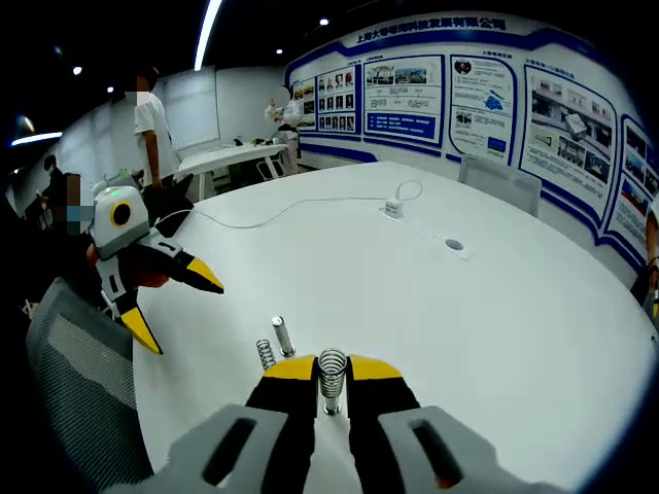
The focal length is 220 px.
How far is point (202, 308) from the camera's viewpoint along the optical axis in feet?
0.896

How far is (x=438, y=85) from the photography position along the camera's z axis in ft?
4.856

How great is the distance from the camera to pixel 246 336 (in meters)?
0.241

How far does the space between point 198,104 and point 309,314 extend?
4738mm

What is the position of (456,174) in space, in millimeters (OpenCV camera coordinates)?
(1244, -808, 1833)

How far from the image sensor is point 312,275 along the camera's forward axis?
337 mm

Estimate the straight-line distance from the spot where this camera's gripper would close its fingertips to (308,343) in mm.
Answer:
122

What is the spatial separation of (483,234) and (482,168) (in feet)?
1.807

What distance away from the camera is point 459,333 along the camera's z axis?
9.14 inches

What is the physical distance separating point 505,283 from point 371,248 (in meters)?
0.266

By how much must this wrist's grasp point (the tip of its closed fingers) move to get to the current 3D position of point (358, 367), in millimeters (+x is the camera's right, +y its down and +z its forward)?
(8, -11, -37)

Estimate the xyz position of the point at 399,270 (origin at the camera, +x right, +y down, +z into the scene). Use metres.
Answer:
(0.107, 0.026, 0.343)

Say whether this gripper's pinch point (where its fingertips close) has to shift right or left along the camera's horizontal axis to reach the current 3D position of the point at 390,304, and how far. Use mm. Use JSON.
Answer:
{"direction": "right", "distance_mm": 74}

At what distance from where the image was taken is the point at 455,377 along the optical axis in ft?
0.605

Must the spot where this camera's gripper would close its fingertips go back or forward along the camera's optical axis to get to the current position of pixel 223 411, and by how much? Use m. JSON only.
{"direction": "back", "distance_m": 0.077}

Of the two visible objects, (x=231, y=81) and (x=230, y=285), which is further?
(x=231, y=81)

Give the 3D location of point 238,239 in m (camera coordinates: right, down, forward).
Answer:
(-0.203, -0.033, 0.434)

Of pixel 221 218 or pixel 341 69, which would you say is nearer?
pixel 221 218

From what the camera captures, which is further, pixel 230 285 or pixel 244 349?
pixel 230 285

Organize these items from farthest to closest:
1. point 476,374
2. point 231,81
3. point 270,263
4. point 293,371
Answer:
point 231,81, point 270,263, point 476,374, point 293,371

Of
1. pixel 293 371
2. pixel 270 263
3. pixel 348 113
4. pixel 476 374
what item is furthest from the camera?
pixel 348 113

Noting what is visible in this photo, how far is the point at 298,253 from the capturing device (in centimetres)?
38.5

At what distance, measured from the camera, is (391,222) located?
48.3 centimetres

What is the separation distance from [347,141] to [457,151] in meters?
1.731

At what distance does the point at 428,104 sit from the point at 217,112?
3844 millimetres

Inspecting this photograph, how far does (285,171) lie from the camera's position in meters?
2.431

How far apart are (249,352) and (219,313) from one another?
8.4 centimetres
